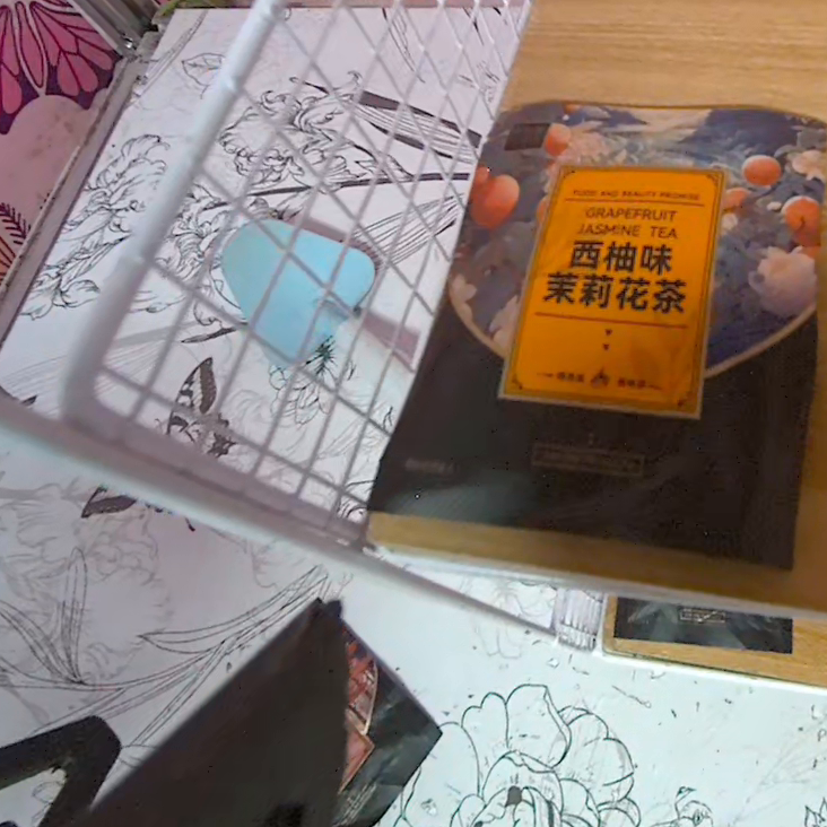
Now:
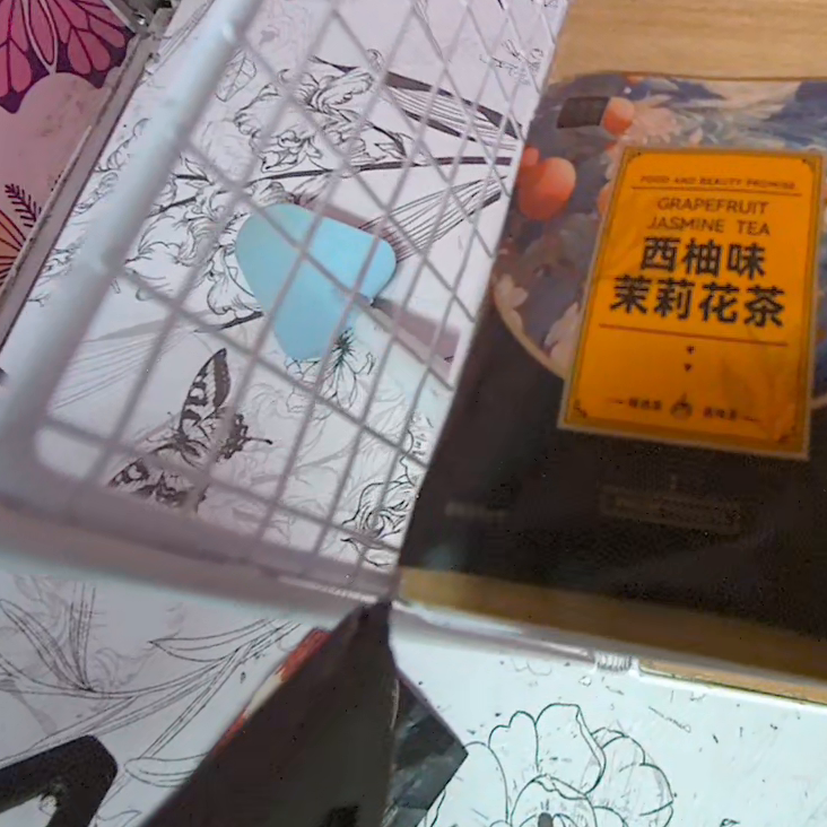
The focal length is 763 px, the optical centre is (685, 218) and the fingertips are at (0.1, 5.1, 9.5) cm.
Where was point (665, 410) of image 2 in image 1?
[587, 382]
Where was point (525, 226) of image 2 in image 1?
[476, 233]
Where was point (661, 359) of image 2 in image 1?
[584, 340]
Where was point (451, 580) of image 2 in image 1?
[410, 522]
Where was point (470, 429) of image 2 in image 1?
[427, 401]
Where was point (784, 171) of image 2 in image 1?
[691, 185]
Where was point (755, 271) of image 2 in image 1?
[663, 268]
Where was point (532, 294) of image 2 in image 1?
[480, 289]
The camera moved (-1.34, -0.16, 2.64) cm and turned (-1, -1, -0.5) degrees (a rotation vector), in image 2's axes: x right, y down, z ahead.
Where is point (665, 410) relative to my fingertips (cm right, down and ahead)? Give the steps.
Same point in image 1: (587, 382)
Lens distortion: small
Corrected for the turn = (587, 382) rotated by (1, 1, 0.5) degrees = (599, 367)
Shift in x = 599 − 665 = -66 px
Pixels from centre = 599 − 685 = -86 px
Depth = (focal length × move right − pixels from centre × move ahead) ÷ shift = (763 × (-1.34) − (-86) × 2.64) ÷ (-66) = (-1022.42 − (-227.04)) ÷ (-66) = -795.38 ÷ (-66) = 12.1 cm
Right of the camera ≈ -0.3 cm
Down from the camera ≈ 2.8 cm
From the fingertips = (right, down, depth) − fingertips = (-0.3, 2.8, 12.1) − (0.1, 5.1, 9.5) = (-0.4, -2.3, 2.6) cm
Would closing now pinch that exact spot? no
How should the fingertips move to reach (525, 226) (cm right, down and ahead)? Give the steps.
Same point in image 1: (476, 233)
Lens distortion: small
Corrected for the turn = (476, 233) rotated by (1, 1, 0.5) degrees = (490, 218)
Shift in x = 490 − 525 = -35 px
Pixels from centre = 490 − 685 = -195 px
Depth = (focal length × move right − pixels from centre × move ahead) ÷ shift = (763 × (-1.34) − (-195) × 2.64) ÷ (-35) = (-1022.42 − (-514.8)) ÷ (-35) = -507.62 ÷ (-35) = 14.5 cm
Right of the camera = (x − centre x) × depth ÷ focal length = (525 − 685) × 14.5 ÷ 763 = -3.0 cm
Down from the camera = (y − centre y) × depth ÷ focal length = (226 − 218) × 14.5 ÷ 763 = 0.2 cm
From the fingertips = (right, down, depth) − fingertips = (-3.0, 0.2, 14.5) − (0.1, 5.1, 9.5) = (-3.1, -4.9, 5.0) cm
Would closing now pinch that exact spot? no
